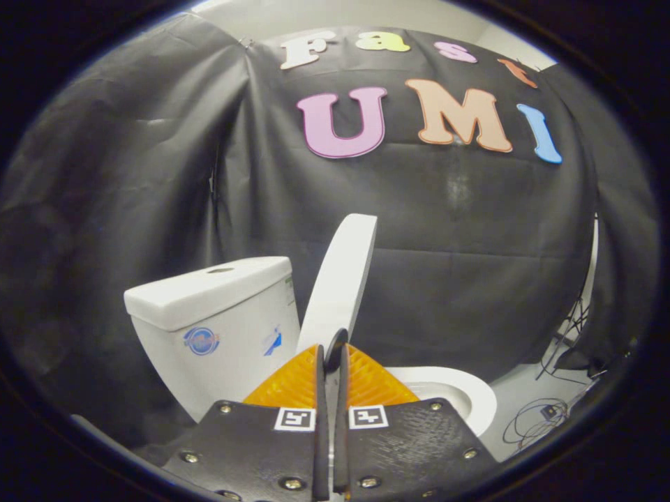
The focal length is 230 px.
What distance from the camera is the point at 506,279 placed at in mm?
588

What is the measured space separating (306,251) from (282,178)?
29.6 centimetres

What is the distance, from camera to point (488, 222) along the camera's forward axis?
0.589m

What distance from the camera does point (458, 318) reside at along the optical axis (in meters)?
0.650

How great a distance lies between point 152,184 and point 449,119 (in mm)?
893

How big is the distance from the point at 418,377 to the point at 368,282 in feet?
1.268

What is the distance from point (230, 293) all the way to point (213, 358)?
105 mm

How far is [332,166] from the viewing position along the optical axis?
683mm

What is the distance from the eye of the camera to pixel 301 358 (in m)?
0.114

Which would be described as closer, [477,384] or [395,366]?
[477,384]

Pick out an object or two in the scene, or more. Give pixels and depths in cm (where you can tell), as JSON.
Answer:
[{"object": "toilet seat", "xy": [458, 394], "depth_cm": 32.5}, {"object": "cistern", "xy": [218, 321], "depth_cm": 25.1}, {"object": "white toilet lid", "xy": [341, 279]}]

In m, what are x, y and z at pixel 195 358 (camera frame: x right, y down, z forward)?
(-0.166, 0.144, 0.205)

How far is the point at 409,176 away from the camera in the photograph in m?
0.631

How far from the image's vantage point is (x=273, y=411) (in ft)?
0.202

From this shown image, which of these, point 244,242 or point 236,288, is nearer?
point 236,288

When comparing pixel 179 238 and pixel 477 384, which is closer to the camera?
pixel 477 384

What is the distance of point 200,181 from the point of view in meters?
0.572

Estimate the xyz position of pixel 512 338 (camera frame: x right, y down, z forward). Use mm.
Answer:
(669, 365, 601)
